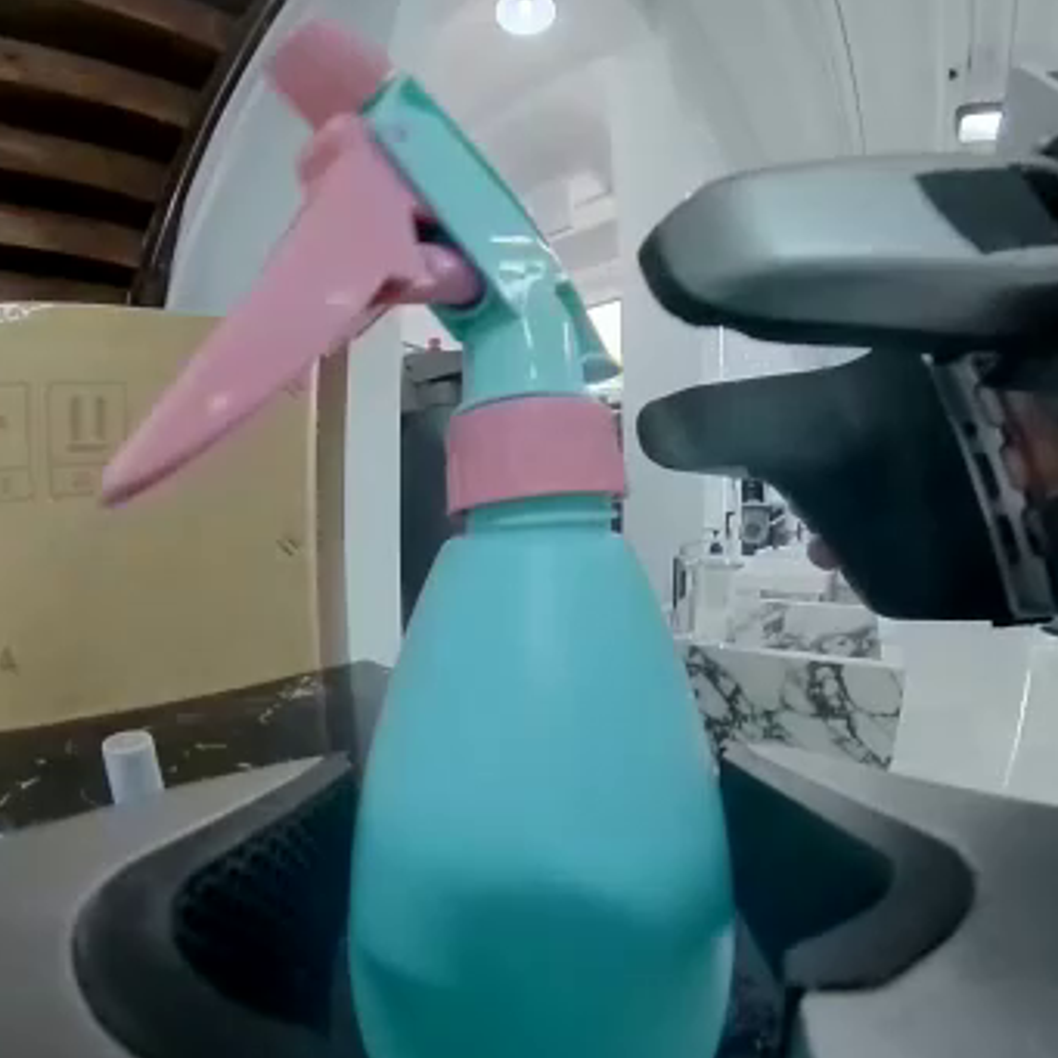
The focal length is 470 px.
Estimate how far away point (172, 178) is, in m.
1.104
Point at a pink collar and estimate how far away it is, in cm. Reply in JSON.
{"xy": [532, 457], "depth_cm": 6.7}
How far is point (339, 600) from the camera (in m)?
0.622
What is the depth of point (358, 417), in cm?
62.8
